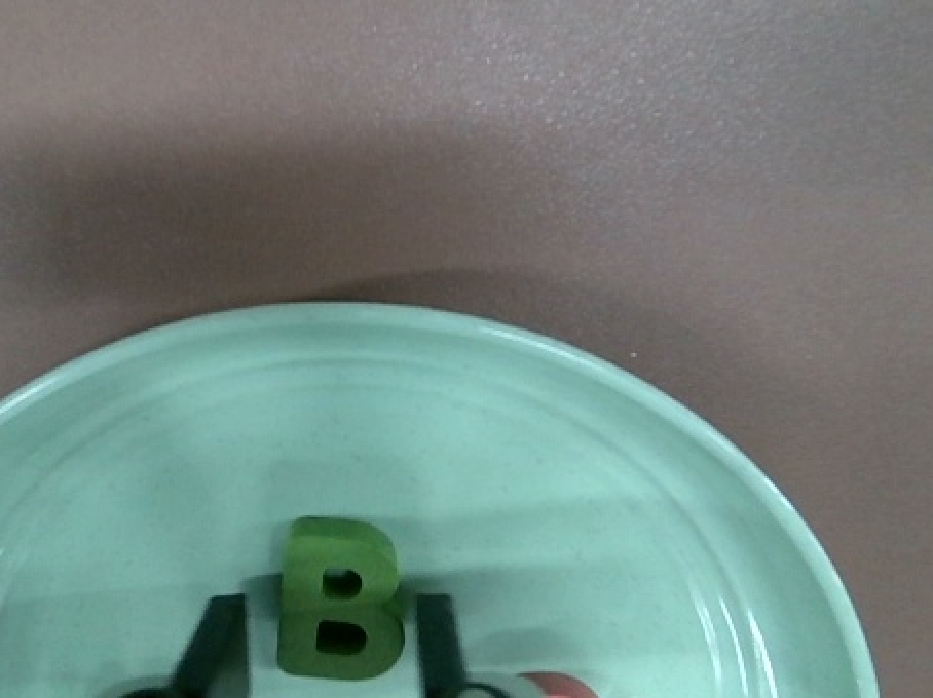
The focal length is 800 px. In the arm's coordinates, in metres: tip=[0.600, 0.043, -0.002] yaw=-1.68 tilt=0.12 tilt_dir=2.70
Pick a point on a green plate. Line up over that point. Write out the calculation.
Green plate: at (48, 467)
Where the gripper would land: (328, 637)
Error right in the picture ≈ -0.051 m
Error up in the picture ≈ 0.040 m
Picture right, in the arm's axes = (cos(yaw), sin(yaw)) = (cos(-1.68), sin(-1.68)) = (-0.109, -0.994)
Picture up, in the arm's axes = (-sin(yaw), cos(yaw)) = (0.994, -0.109)
Move = error right · picture right + error up · picture up = -0.051 · (-0.109, -0.994) + 0.040 · (0.994, -0.109) = (0.045, 0.046) m
New position = tip + move = (0.600, 0.043) + (0.045, 0.046) = (0.645, 0.089) m
Distance to move = √(0.045² + 0.046²) = 0.064 m
Already lined up (within 0.02 m)? 0.064 ≥ 0.02, so no
